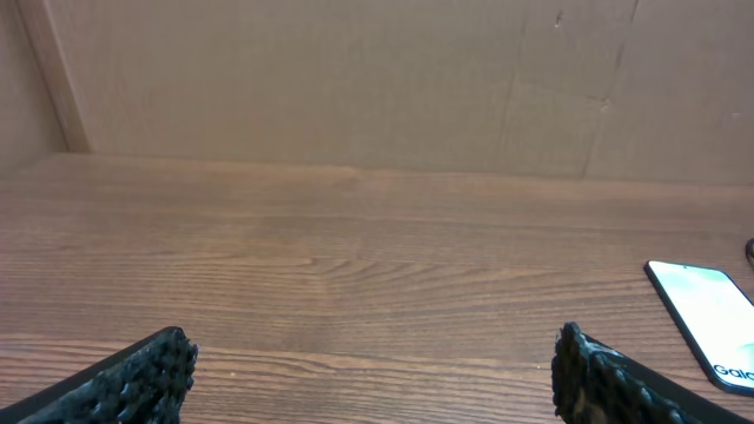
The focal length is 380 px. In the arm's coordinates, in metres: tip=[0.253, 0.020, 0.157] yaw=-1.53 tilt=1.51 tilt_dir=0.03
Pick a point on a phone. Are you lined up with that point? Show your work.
Phone: at (710, 307)
Spot straight below the gripper: below the picture
Gap right in the picture ≈ 0.317 m
Gap up in the picture ≈ 0.195 m
Picture right, in the arm's axes = (cos(yaw), sin(yaw)) = (cos(-1.53), sin(-1.53)) = (0.041, -0.999)
Picture up, in the arm's axes = (-sin(yaw), cos(yaw)) = (0.999, 0.041)
Move = gap right * picture right + gap up * picture up = 0.317 * (0.041, -0.999) + 0.195 * (0.999, 0.041) = (0.208, -0.309) m
New position = tip + move = (0.253, 0.020) + (0.208, -0.309) = (0.461, -0.289) m
Distance to move = sqrt(0.208^2 + (-0.309)^2) = 0.372 m
Lined up (within 0.02 m)? 0.372 >= 0.02, so no
